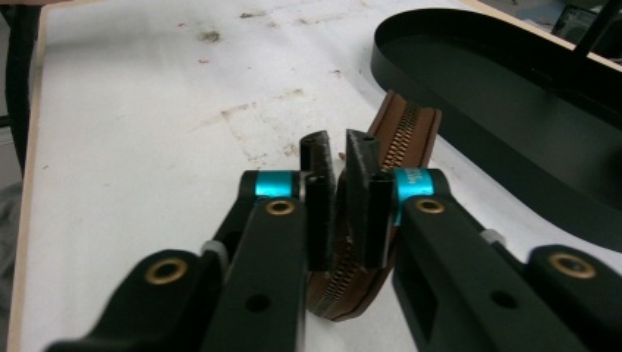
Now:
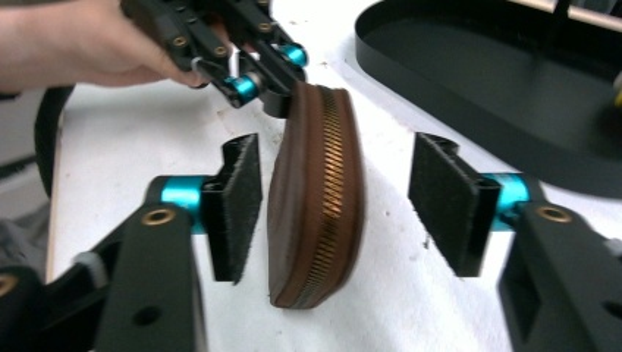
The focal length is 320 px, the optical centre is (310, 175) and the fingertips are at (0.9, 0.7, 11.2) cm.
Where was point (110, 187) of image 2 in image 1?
[98, 186]
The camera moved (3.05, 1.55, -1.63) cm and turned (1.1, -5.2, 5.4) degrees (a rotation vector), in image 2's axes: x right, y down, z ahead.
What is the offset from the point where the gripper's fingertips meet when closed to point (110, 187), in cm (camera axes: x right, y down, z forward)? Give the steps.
In image 1: (98, 186)
Lens distortion: small
Corrected for the turn = (98, 186) rotated by (-1.1, 5.2, -5.4) degrees = (139, 209)
Shift in x = 139 − 110 = 29 px
Pixels from centre = 139 − 310 = -171 px
Depth = (focal length × move right − pixels from centre × move ahead) / shift = (320 × 3.05 − (-171) × (-1.63)) / 29 = (976 − 278.73) / 29 = 697.27 / 29 = 24.0 cm
Right of the camera = (x − centre x) × depth / focal length = (110 − 310) × 24.0 / 320 = -15.0 cm
Down from the camera = (y − centre y) × depth / focal length = (187 − 175) × 24.0 / 320 = 0.9 cm
From the fingertips = (right, down, depth) − fingertips = (-15.0, 0.9, 24.0) − (0.9, 0.7, 11.2) = (-15.9, 0.2, 12.8) cm
Is that point where the fingertips would close? no
